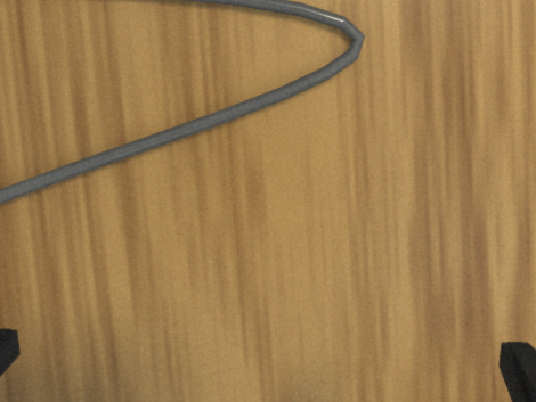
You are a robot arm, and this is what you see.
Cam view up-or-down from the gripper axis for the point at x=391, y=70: Up.
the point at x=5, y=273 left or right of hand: Left.
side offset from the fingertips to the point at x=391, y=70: 2.8 cm to the right.
